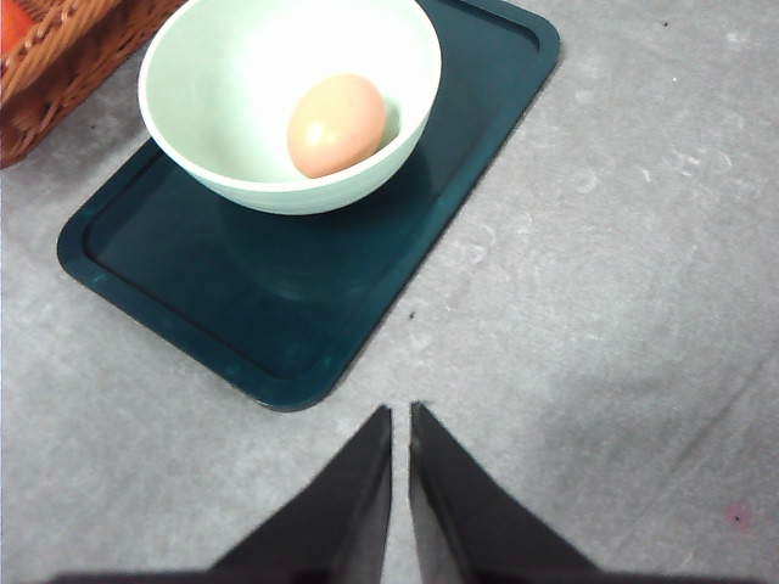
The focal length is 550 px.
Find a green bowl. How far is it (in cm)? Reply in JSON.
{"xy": [228, 67], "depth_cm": 28.7}
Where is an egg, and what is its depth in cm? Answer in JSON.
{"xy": [338, 118], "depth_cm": 25.6}
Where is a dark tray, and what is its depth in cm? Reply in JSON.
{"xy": [274, 298], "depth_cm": 26.5}
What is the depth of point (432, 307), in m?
0.265
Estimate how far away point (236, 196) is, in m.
0.239
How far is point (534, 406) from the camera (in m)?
0.244
